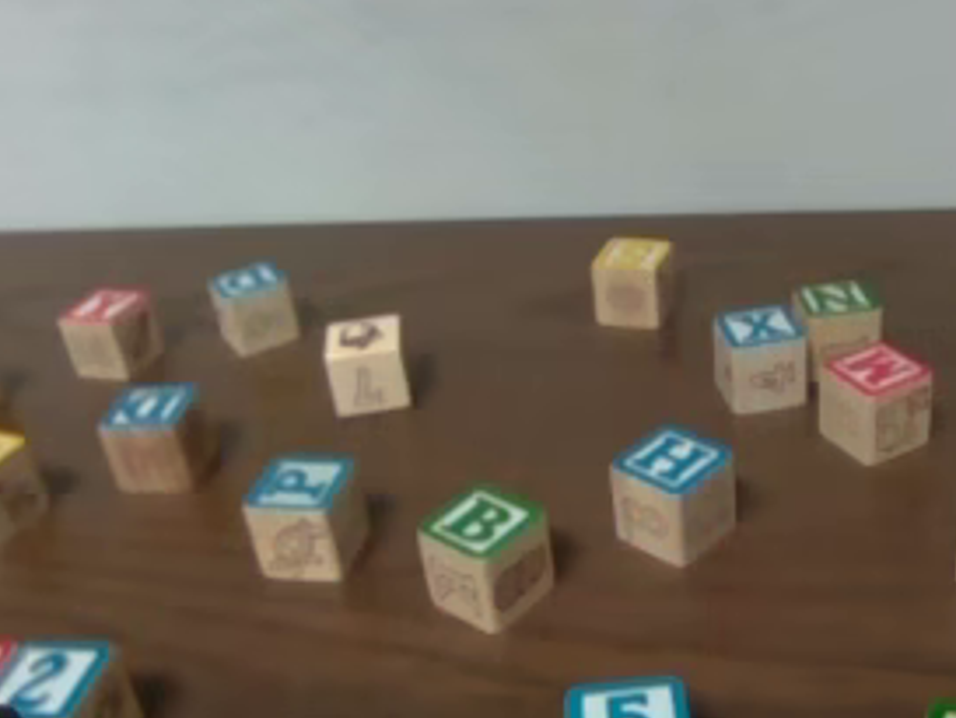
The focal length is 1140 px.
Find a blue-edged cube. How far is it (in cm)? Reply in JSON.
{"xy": [306, 499], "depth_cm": 37.2}
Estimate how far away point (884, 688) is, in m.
0.321
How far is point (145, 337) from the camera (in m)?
0.524
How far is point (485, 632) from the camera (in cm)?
35.5
